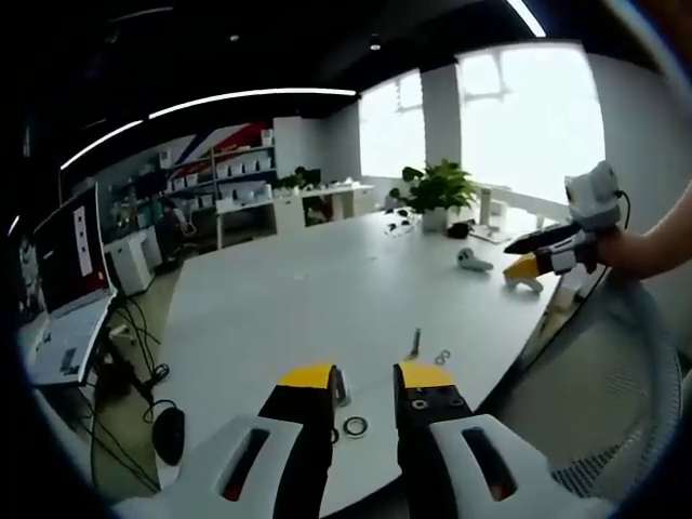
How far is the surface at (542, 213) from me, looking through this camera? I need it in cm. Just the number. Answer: 177.7
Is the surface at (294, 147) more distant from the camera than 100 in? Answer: yes
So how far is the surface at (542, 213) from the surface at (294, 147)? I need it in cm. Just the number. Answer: 511.8
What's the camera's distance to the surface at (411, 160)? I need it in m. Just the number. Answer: 3.225
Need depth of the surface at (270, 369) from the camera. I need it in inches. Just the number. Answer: 14.2
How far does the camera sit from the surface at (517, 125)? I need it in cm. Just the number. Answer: 172.4
